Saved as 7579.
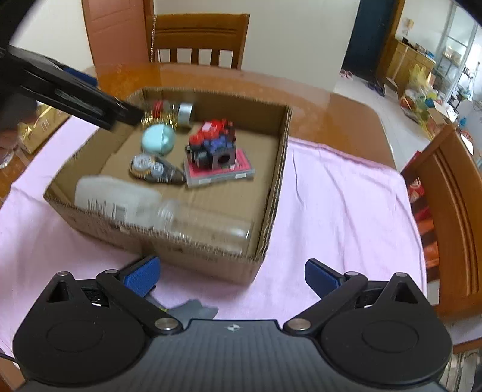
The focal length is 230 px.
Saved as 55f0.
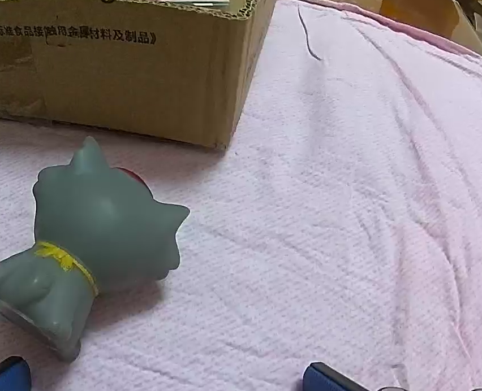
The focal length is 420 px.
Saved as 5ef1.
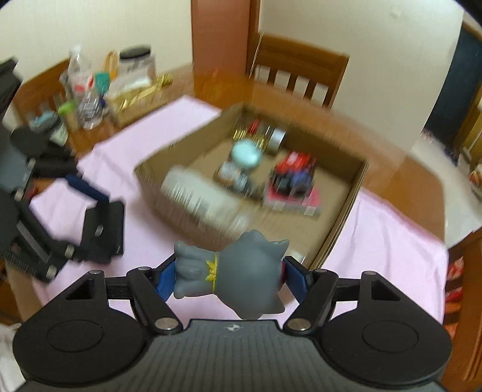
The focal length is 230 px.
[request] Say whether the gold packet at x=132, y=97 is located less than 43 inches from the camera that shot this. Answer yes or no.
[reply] yes
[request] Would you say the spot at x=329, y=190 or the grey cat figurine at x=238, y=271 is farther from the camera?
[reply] I think the spot at x=329, y=190.
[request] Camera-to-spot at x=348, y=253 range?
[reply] 11.3 inches, roughly.
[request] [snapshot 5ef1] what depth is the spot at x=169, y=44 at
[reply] It's 45.5 inches away.
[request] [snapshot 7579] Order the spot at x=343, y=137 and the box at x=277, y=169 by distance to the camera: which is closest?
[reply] The box at x=277, y=169, by the look of it.
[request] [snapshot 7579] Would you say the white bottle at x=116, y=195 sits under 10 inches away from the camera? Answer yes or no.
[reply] yes
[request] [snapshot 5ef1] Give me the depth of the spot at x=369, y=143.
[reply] Close to 18.1 inches.
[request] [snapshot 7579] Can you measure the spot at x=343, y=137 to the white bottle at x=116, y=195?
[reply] It's about 15.6 inches.
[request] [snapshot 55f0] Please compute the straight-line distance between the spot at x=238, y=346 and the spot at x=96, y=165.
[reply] Looks like 3.3 inches.
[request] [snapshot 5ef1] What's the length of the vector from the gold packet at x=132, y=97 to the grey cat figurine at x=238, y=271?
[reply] I get 19.4 inches.
